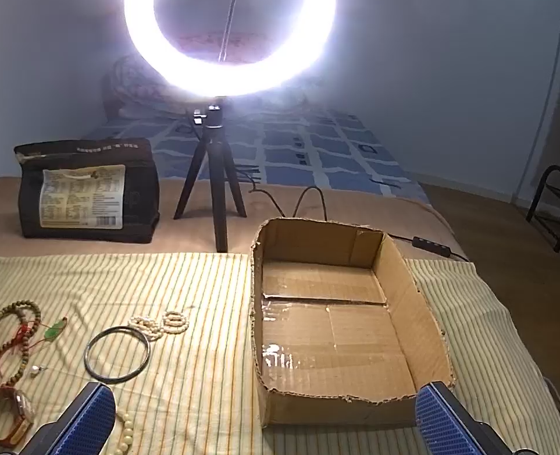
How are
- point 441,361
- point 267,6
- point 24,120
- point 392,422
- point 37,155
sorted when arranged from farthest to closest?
point 24,120 → point 37,155 → point 267,6 → point 441,361 → point 392,422

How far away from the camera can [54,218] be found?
472mm

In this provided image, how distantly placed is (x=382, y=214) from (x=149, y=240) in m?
0.42

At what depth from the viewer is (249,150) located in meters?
0.94

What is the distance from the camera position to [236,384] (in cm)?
30.5

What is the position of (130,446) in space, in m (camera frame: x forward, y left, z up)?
(0.233, 0.123, -0.175)

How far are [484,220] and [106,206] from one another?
165.1 cm

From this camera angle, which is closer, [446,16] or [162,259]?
[162,259]

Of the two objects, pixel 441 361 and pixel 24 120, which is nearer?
pixel 441 361

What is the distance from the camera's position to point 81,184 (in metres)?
0.48

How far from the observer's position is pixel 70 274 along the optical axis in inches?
16.07

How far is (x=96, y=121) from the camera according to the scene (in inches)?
44.46

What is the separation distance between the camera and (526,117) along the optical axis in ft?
5.36

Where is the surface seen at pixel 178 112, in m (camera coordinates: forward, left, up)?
(1.193, 0.353, 0.418)

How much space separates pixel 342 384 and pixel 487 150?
1.92 m

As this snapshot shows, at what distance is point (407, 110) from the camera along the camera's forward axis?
1689mm

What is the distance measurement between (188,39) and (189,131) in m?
0.69

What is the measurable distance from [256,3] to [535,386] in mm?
588

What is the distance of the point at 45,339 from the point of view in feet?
1.03

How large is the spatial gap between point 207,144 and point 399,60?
1.47 m

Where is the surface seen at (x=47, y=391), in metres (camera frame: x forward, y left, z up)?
(0.260, 0.221, -0.148)

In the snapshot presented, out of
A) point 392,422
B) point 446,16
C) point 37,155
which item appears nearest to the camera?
point 392,422

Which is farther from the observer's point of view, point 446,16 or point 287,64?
point 446,16
